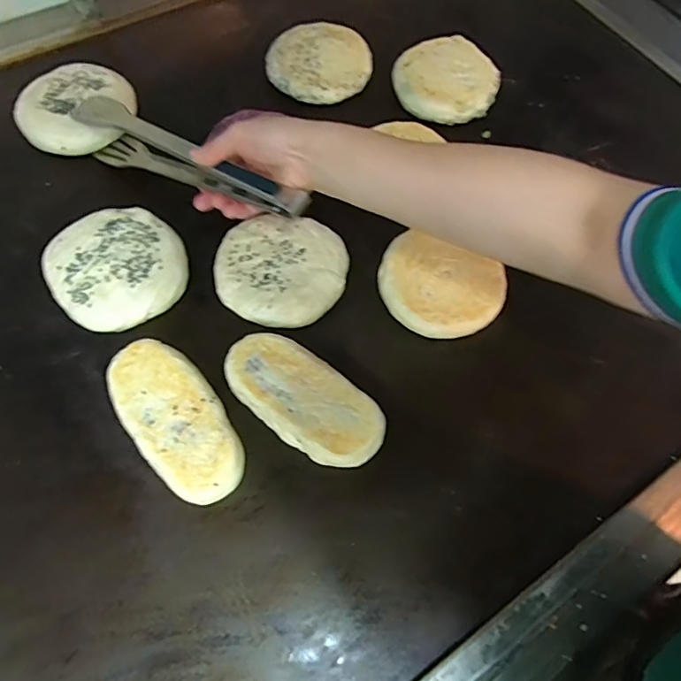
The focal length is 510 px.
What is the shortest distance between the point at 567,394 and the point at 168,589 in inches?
14.79

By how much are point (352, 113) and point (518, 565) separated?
506 mm

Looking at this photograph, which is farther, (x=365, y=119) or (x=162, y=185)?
(x=365, y=119)

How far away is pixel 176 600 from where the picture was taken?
38.0 cm

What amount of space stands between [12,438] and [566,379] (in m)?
0.487

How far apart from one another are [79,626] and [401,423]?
28.4 cm

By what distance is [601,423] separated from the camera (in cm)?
46.3

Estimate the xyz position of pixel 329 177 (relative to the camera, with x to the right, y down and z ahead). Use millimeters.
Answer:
(-9, -132, 413)

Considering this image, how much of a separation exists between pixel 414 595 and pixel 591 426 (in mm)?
219

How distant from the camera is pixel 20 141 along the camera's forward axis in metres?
0.550

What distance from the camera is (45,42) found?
63.3 cm

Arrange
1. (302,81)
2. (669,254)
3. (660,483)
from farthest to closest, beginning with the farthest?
(302,81) > (660,483) > (669,254)

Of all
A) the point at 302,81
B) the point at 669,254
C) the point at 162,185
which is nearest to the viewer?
the point at 669,254

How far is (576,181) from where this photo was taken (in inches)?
12.72

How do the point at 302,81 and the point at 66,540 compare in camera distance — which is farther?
the point at 302,81

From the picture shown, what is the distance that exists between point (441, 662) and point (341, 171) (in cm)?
37.7

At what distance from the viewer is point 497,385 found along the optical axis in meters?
0.467

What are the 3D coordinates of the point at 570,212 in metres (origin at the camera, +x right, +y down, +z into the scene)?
(0.147, -0.081, 0.325)

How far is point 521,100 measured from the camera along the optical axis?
2.050ft

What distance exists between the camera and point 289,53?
0.610m

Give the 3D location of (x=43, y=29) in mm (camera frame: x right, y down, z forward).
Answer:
(-373, -390, 642)

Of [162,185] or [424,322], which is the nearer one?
[424,322]

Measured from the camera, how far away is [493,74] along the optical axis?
605 millimetres
